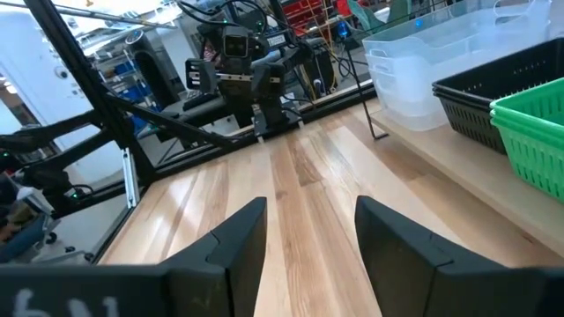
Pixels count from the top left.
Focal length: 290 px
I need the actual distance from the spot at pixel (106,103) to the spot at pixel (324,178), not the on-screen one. Around 43.6 centimeters
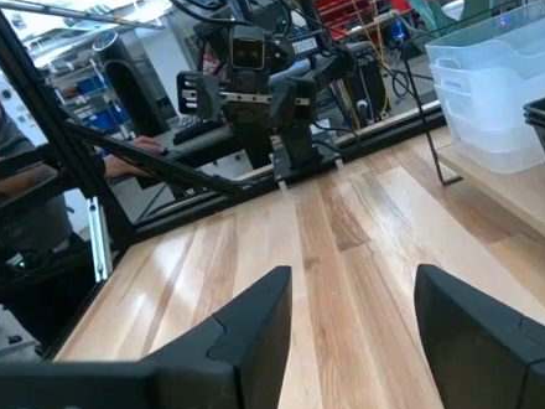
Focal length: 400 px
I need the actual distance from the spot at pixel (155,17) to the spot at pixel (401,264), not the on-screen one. Around 290.3 centimeters
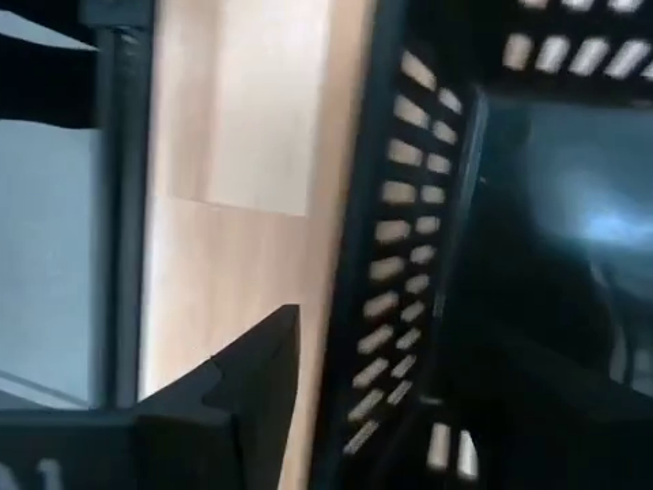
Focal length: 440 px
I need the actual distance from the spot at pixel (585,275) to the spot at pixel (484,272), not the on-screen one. Around 2.6 centimeters
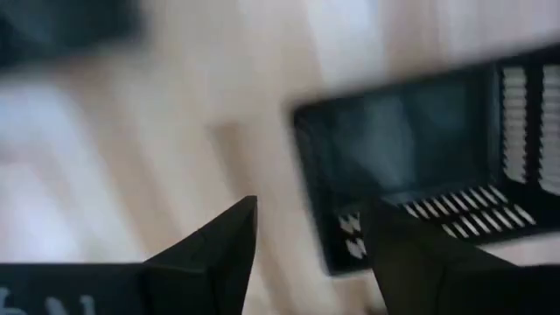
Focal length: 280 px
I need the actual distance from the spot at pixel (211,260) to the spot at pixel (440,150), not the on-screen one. Around 20.6 centimeters
